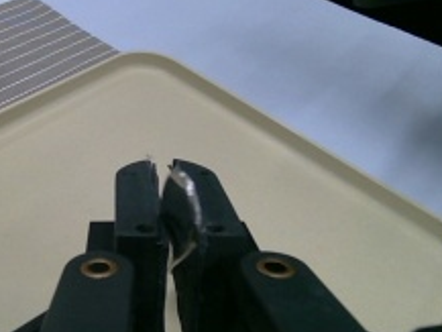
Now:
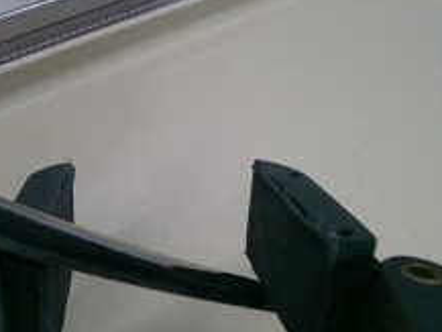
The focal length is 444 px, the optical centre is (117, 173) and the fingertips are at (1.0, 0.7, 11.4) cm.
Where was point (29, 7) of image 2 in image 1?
out of view
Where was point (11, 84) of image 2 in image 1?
out of view
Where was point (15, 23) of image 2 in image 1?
out of view
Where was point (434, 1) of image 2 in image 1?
[172, 91]
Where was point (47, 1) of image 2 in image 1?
out of view
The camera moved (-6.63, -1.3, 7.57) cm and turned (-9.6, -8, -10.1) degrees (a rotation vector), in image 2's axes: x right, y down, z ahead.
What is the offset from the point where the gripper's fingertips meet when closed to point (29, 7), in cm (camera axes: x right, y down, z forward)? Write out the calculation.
Match in image 1: out of view, so can't triangulate
Depth ≈ 17.5 cm
Right of the camera = (x − centre x) × depth / focal length = (29 − 117) × 17.5 / 444 = -3.5 cm
Down from the camera = (y − centre y) × depth / focal length = (7 − 173) × 17.5 / 444 = -6.5 cm
Offset = (right, down, depth) − fingertips = (-3.5, -6.5, 17.5) − (1.0, 0.7, 11.4) = (-4.5, -7.2, 6.1) cm
Between the fingers? no
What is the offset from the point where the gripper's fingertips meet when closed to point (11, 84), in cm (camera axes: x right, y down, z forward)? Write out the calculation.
Match in image 1: out of view, so can't triangulate
Depth ≈ 15.9 cm
Right of the camera = (x − centre x) × depth / focal length = (11 − 117) × 15.9 / 444 = -3.8 cm
Down from the camera = (y − centre y) × depth / focal length = (84 − 173) × 15.9 / 444 = -3.2 cm
Offset = (right, down, depth) − fingertips = (-3.8, -3.2, 15.9) − (1.0, 0.7, 11.4) = (-4.8, -3.9, 4.5) cm
Between the fingers? no
